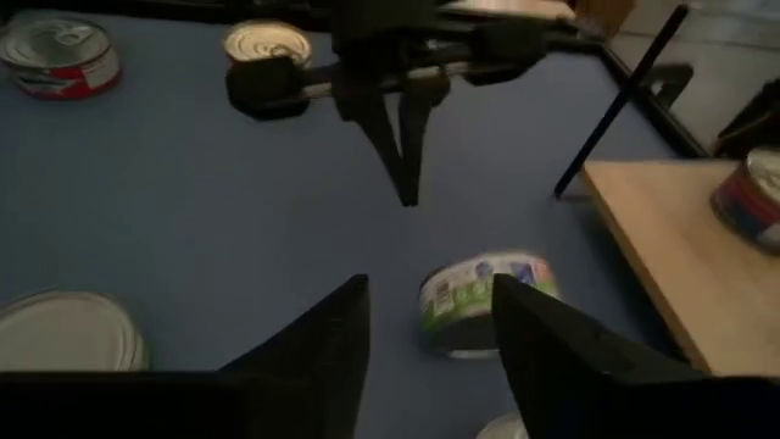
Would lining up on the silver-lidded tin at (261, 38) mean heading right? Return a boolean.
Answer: false
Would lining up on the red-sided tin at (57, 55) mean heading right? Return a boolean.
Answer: false
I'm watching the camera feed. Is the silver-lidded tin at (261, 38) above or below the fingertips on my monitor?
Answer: above
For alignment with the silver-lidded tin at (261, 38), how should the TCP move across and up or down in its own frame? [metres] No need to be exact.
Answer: left: 0.14 m, then up: 0.09 m
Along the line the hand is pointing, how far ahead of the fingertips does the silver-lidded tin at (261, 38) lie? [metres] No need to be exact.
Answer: 0.34 m
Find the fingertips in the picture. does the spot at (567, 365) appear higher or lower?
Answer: lower
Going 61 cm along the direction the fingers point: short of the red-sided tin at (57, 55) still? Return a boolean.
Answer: false
